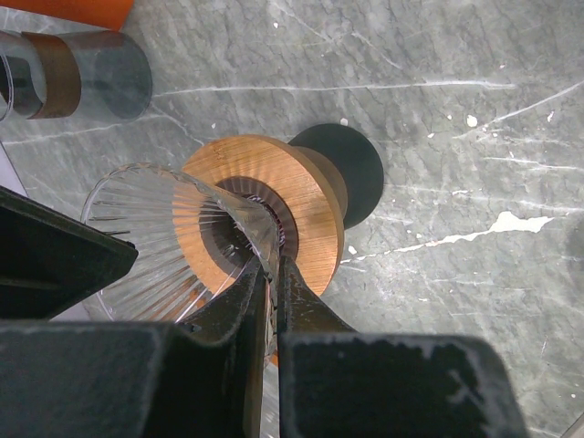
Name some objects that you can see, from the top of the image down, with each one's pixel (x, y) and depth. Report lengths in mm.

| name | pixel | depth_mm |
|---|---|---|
| glass jar | [105, 76] | 322 |
| wooden coffee dripper stand | [319, 184] | 163 |

